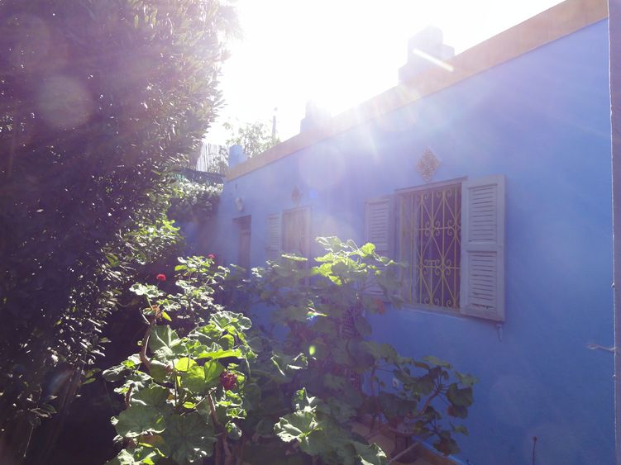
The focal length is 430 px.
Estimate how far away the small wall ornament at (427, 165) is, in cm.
384.8
